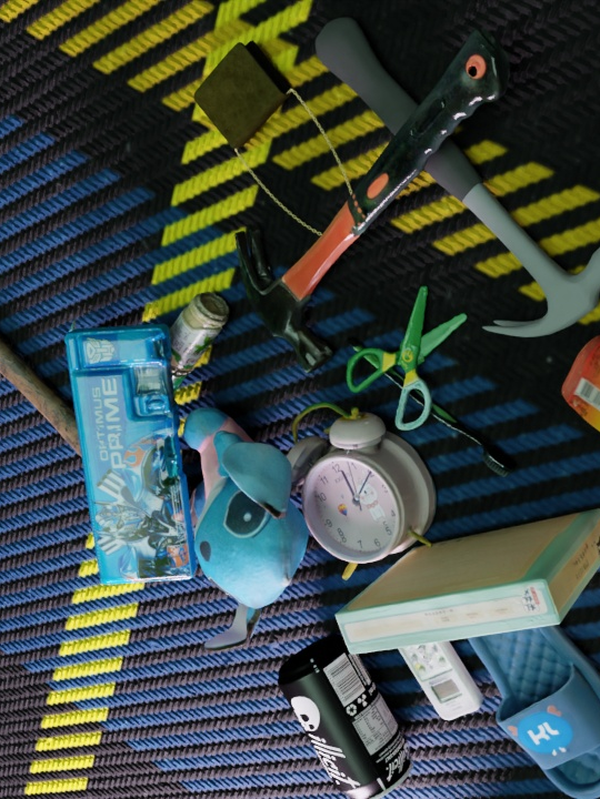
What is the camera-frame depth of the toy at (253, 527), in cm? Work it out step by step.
Edge pixels: (219, 410), (241, 644)
Actual size across the line of sight ~ 21.6 cm
Size in pixels = sqrt((241 - 219)**2 + (644 - 410)**2) = 235 px
Focal length ~ 1020 px
Depth = focal length * actual size / size in pixels = 1020 * 21.6 / 235 = 93.8 cm
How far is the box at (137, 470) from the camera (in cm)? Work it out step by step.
Edge pixels: (116, 327), (145, 581)
Actual size across the line of sight ~ 24.7 cm
Size in pixels = sqrt((145 - 116)**2 + (581 - 327)**2) = 256 px
Depth = focal length * actual size / size in pixels = 1020 * 24.7 / 256 = 98.4 cm
